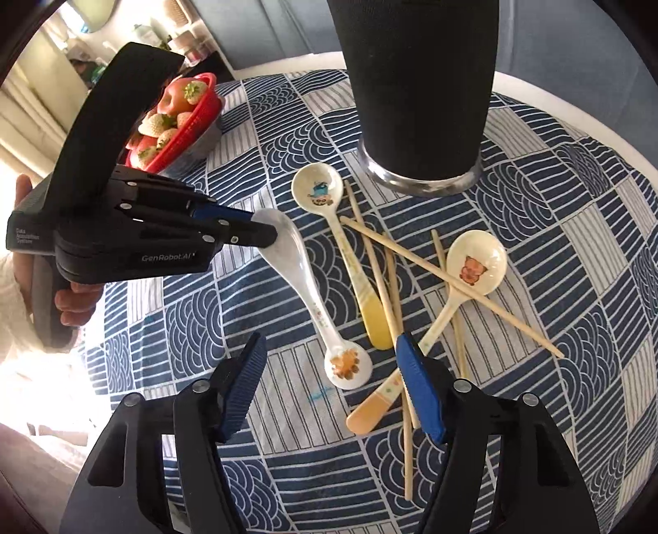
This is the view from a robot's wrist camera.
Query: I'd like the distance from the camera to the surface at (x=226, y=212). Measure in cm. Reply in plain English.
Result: The camera sees the surface at (x=226, y=212) at a depth of 16.7cm.
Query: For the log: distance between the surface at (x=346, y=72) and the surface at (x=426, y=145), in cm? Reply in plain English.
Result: Measured point to point, the surface at (x=346, y=72) and the surface at (x=426, y=145) are 24.8cm apart.
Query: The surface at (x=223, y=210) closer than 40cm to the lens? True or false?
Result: True.
